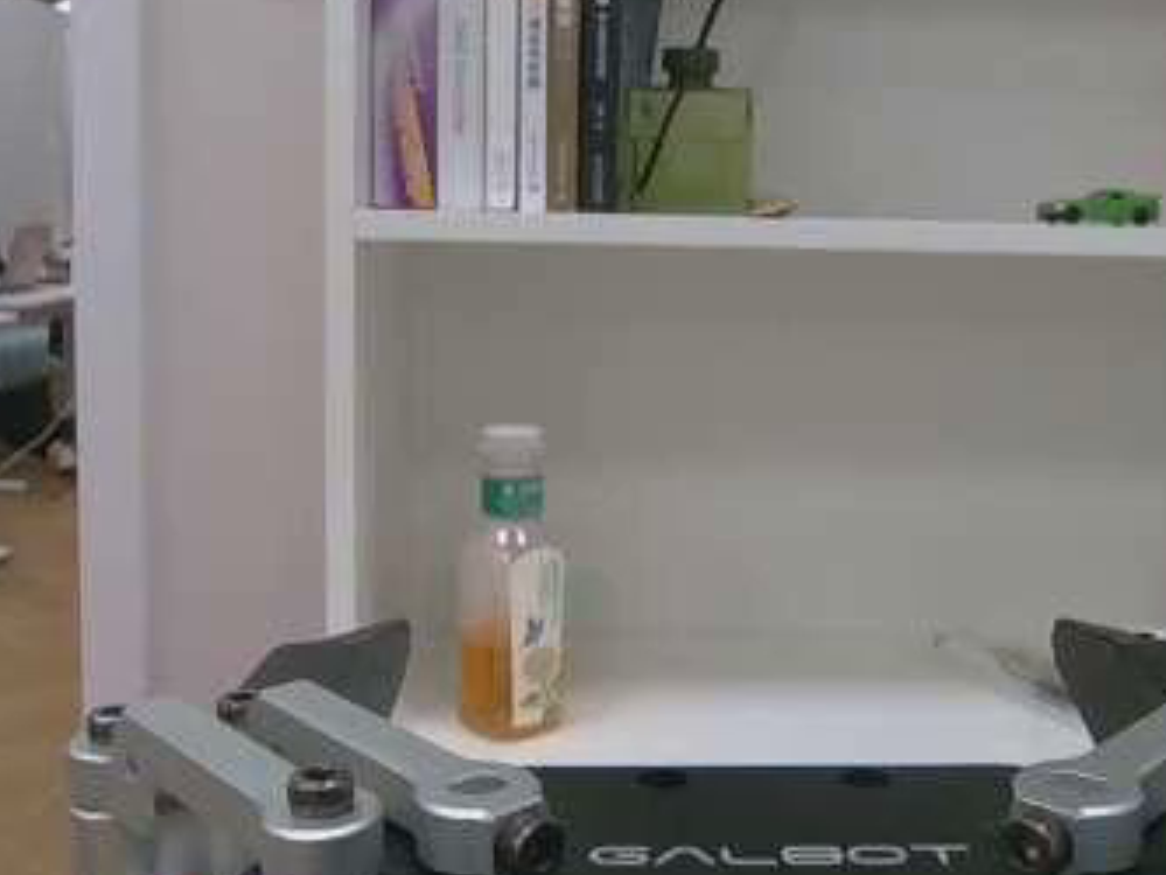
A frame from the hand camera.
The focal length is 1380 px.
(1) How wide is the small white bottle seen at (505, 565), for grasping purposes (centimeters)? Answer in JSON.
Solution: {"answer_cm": 6.8}
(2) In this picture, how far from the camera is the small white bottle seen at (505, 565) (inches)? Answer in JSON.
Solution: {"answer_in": 34.9}
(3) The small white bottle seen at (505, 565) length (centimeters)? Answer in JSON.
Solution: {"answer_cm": 20.3}
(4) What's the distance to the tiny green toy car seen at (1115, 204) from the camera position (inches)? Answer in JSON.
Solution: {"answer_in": 36.4}
